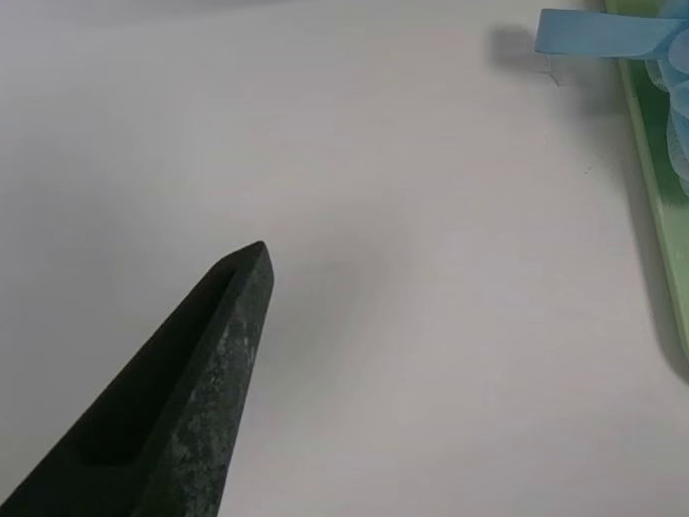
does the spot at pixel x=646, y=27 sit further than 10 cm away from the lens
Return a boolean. True
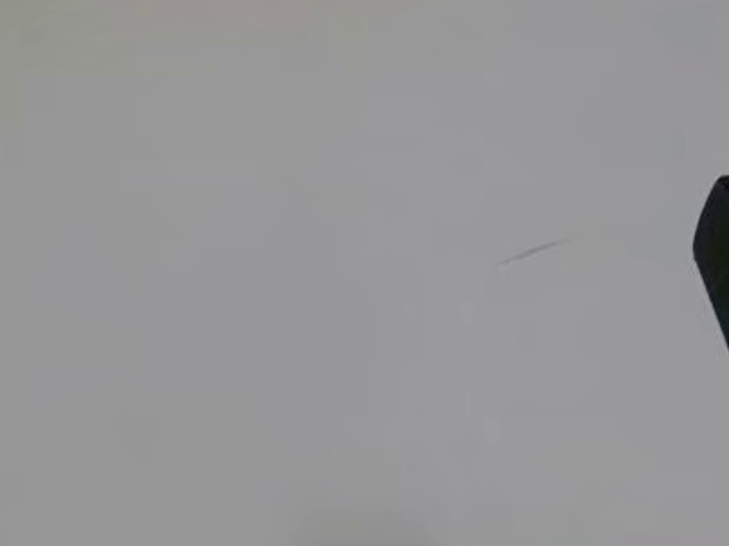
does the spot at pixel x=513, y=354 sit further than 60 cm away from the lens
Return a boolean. False
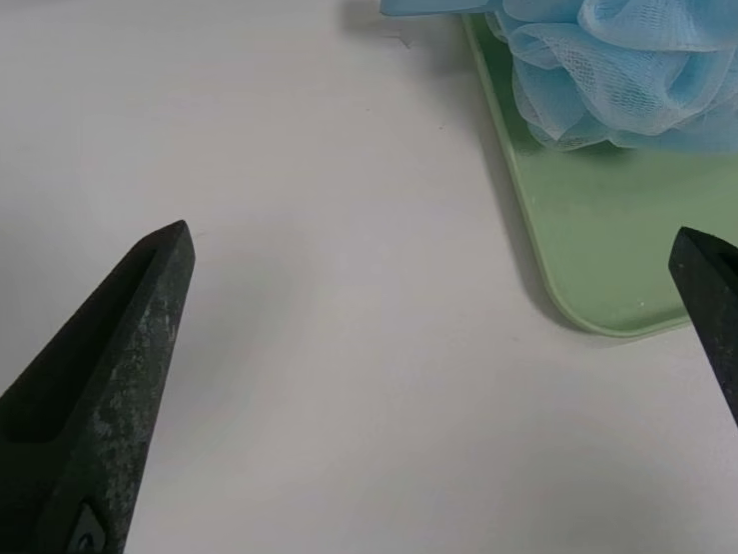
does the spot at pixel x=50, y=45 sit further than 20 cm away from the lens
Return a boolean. True
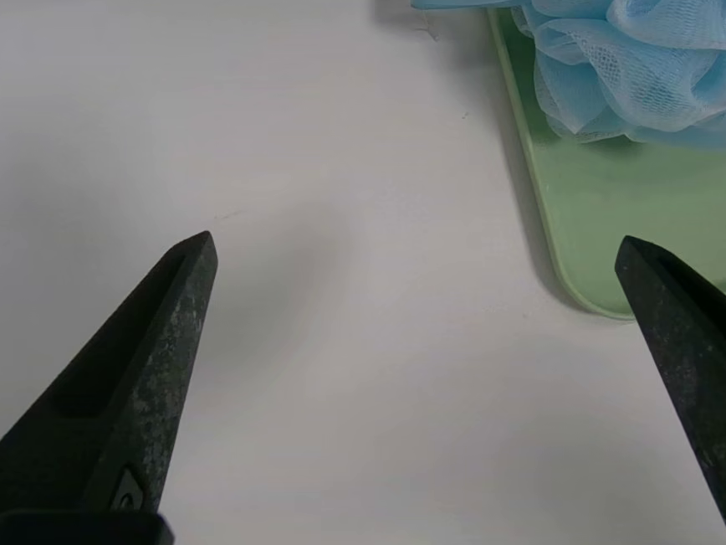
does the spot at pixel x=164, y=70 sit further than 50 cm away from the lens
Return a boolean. False
